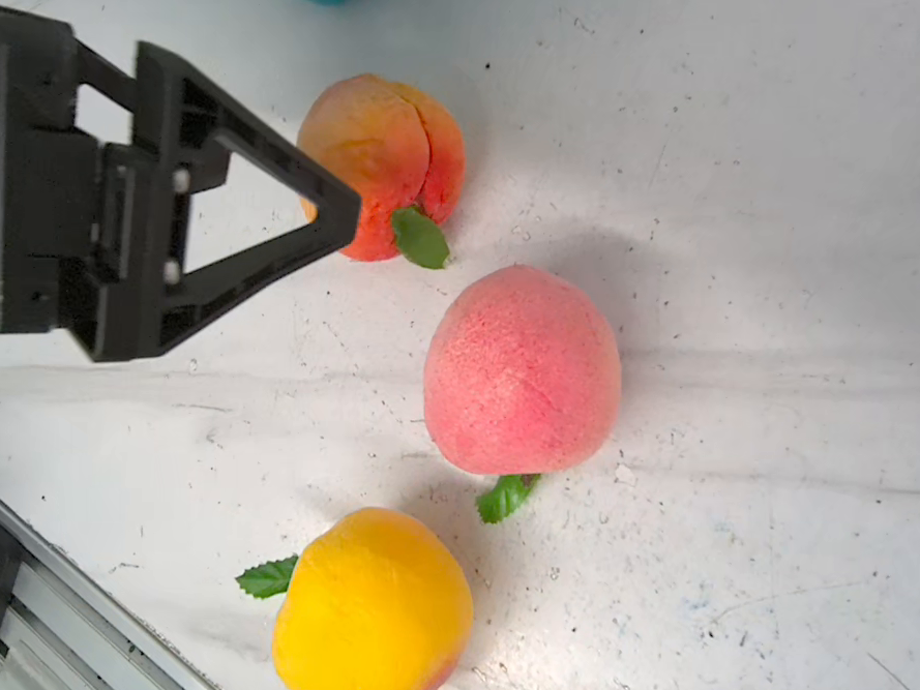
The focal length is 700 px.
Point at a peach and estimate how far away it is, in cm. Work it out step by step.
Position in the image: (526, 352)
Edge pixels: (516, 266), (526, 472)
Apparent span = √((526 − 516)² + (472 − 266)²) = 206 px
Physical span ≈ 6.8 cm
Distance = focal length × physical span ÷ apparent span = 700 × 6.8 ÷ 206 = 23.1 cm
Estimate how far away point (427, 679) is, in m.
0.25
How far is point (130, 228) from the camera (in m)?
0.16
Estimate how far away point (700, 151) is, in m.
0.27
